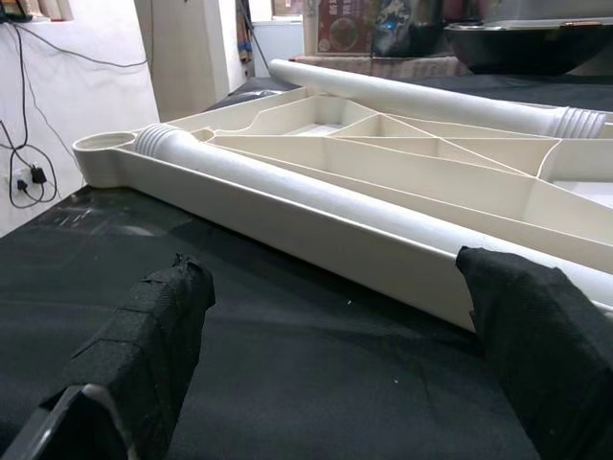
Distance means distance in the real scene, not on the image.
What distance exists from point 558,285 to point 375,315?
0.112 meters

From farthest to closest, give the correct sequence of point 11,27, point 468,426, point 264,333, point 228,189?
point 11,27 > point 228,189 > point 264,333 > point 468,426

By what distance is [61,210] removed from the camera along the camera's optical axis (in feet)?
0.933

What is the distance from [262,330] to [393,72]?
1011mm

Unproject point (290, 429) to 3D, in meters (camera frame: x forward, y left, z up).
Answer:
(0.134, 0.008, -0.068)

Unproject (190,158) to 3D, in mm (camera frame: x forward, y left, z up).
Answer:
(262, 84, 48)

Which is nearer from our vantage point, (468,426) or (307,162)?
(468,426)

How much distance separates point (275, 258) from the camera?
0.729ft

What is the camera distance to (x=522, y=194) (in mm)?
224

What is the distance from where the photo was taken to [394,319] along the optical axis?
17.8cm

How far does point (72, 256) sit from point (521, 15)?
884 millimetres

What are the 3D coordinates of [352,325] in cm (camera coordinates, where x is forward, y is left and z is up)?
(17.6, -1.7, -4.3)

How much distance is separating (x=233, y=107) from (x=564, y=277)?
15.12 inches

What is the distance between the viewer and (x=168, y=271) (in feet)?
0.289

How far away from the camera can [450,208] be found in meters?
0.197

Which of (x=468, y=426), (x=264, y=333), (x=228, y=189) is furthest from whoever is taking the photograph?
(x=228, y=189)

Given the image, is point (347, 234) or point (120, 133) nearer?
point (347, 234)

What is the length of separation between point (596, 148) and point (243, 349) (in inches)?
11.69

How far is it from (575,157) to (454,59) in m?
0.797

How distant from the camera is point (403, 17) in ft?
3.288

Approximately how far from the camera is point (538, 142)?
29.2 centimetres

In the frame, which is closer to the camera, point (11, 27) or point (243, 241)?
point (243, 241)

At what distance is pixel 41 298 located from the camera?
19.7 centimetres
